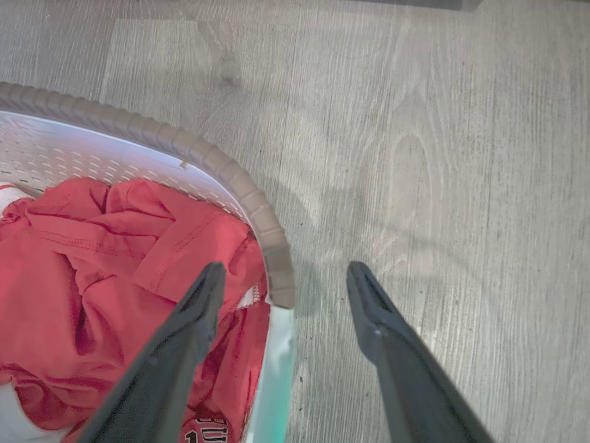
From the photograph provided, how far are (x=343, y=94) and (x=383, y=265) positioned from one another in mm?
157

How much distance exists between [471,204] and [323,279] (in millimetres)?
143

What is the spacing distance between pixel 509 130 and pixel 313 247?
20.1 cm

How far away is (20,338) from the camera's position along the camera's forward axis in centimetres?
19.3

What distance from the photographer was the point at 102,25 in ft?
0.943

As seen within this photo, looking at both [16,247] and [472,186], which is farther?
[472,186]

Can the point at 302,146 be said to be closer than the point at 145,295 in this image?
No

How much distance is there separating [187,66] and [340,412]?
0.338 m

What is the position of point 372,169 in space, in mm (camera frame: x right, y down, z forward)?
(67, -46, 271)

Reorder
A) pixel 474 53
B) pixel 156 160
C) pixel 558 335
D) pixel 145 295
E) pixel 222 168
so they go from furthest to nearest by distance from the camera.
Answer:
pixel 474 53 → pixel 558 335 → pixel 145 295 → pixel 156 160 → pixel 222 168

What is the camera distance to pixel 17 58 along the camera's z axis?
28.9 cm

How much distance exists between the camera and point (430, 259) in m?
0.263

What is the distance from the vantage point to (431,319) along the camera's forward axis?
0.847 feet

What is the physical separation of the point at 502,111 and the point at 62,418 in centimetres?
42.9

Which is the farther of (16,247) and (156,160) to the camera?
(16,247)

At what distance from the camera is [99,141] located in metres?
0.150

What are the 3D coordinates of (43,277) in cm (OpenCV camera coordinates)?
(-17.4, 3.8, 19.8)

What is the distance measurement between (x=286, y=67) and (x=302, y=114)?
48mm

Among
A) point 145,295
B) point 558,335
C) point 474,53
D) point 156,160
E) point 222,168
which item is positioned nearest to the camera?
point 222,168

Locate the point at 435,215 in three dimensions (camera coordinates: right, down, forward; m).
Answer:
(0.120, -0.005, 0.267)

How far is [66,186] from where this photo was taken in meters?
0.206

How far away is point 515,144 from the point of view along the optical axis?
0.271 meters

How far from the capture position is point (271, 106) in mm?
278
